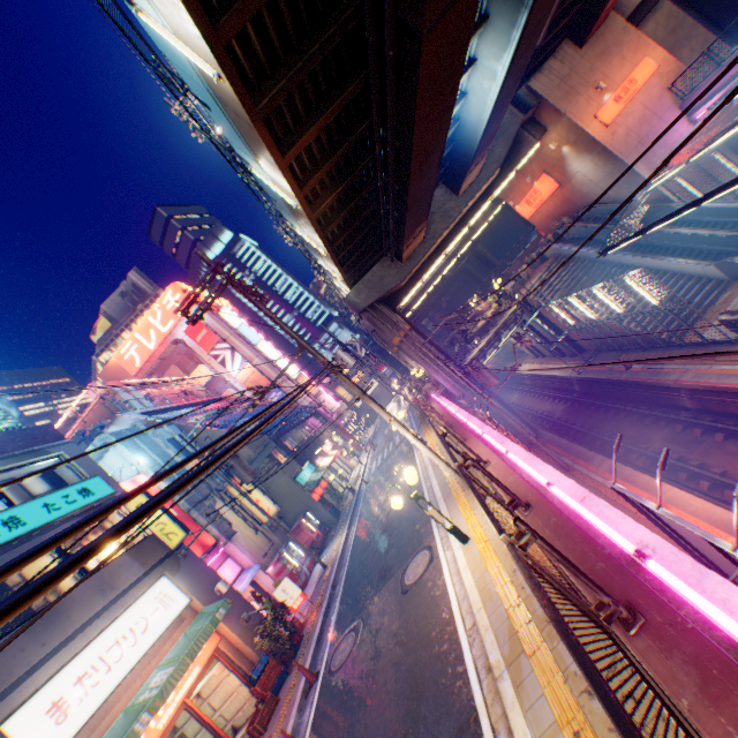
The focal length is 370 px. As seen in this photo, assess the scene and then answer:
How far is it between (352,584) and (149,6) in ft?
53.8

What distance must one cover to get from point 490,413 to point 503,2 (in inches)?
754

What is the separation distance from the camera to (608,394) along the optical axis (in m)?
22.8

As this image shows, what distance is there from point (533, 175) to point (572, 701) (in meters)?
32.9

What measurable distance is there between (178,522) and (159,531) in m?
0.76

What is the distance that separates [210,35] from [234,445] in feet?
22.0

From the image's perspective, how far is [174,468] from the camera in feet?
6.26

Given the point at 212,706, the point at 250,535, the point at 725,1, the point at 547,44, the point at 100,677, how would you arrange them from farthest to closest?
1. the point at 725,1
2. the point at 547,44
3. the point at 250,535
4. the point at 212,706
5. the point at 100,677

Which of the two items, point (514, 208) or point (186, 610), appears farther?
point (514, 208)

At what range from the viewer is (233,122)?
333 inches

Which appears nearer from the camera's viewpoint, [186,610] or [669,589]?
[669,589]

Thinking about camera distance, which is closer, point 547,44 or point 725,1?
point 547,44

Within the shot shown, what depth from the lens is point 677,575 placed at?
398 centimetres

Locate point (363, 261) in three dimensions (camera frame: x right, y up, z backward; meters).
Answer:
(-0.30, 6.25, -21.38)

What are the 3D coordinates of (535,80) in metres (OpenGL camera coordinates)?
(10.24, 17.75, -22.67)

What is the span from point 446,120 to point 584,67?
59.9 ft

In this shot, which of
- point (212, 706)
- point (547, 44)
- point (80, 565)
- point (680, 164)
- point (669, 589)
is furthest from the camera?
point (547, 44)

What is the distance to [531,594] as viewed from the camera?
588 centimetres

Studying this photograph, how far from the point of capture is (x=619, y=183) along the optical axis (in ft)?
78.3

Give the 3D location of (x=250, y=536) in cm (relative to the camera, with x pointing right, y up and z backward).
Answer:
(-658, -934, -2053)

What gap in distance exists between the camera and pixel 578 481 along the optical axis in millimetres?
17219

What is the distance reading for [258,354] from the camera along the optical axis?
4825 centimetres

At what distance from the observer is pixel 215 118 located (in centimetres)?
927
